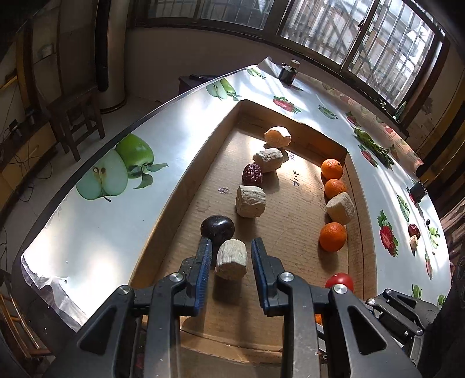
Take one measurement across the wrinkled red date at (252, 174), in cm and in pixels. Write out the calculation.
Real size ≈ 2.1 cm
Edge pixels: (242, 173), (262, 175)
Size in the image = √((262 − 242)² + (175 − 173)²) = 20 px
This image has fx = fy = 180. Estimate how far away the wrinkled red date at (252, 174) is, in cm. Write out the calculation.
Depth = focal length × real size / size in the image = 180 × 2.1 / 20 = 18.9 cm
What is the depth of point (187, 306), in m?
0.06
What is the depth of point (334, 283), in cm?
12.7
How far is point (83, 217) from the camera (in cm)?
11.6
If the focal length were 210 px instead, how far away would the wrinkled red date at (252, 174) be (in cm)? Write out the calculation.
Depth = focal length × real size / size in the image = 210 × 2.1 / 20 = 22.1 cm
